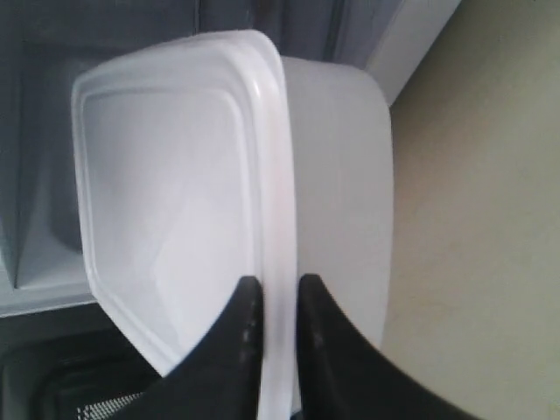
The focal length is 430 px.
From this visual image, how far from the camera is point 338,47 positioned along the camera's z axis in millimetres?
236

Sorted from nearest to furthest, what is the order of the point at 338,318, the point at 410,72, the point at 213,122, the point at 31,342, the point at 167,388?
the point at 167,388 < the point at 338,318 < the point at 213,122 < the point at 410,72 < the point at 31,342

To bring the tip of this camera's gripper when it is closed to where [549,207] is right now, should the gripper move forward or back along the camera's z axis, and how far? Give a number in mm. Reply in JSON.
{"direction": "forward", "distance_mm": 67}

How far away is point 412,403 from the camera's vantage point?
0.062 m

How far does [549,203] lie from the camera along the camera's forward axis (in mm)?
187

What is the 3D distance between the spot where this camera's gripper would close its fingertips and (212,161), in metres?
0.048

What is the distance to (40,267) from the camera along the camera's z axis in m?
0.296

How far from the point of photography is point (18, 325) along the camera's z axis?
0.286 meters

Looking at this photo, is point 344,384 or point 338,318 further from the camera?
point 338,318

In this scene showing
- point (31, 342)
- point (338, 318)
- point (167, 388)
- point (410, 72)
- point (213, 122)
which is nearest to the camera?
point (167, 388)

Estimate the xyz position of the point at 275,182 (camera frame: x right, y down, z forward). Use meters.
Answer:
(-0.001, -0.002, 0.108)

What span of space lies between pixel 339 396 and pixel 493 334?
186 mm

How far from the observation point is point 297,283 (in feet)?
0.366

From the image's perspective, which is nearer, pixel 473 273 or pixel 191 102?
pixel 191 102

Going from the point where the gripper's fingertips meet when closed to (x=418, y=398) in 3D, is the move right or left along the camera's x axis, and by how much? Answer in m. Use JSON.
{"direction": "right", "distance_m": 0.021}

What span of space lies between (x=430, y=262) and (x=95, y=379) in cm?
22.7

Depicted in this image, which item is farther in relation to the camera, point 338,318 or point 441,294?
point 441,294

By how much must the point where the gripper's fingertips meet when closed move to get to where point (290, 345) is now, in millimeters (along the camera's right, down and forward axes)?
(4, 8, -7)

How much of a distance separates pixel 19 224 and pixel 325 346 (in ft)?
0.968

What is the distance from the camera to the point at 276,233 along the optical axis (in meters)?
0.109

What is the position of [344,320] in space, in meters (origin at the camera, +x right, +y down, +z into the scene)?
(0.014, 0.027, 0.091)

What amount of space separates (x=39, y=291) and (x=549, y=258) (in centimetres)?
29.5

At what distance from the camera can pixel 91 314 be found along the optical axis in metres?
0.302

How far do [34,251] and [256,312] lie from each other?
0.261m

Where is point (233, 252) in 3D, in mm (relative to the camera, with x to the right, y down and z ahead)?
(-13, 18, 128)

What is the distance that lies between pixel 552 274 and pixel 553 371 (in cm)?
4.3

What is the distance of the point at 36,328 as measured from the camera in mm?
288
